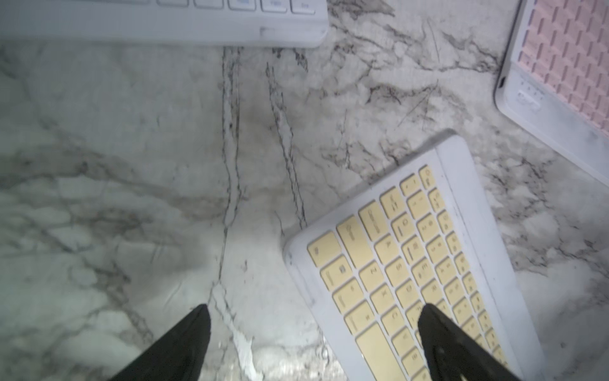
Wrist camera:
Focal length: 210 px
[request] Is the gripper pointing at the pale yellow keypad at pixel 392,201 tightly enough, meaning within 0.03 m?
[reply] no
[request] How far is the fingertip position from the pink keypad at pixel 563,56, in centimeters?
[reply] 28.3 cm
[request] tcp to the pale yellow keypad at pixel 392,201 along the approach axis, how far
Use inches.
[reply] 2.6 in
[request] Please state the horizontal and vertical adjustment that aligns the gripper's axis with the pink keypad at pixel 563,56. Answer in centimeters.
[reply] 21.6 cm right and 10.5 cm up
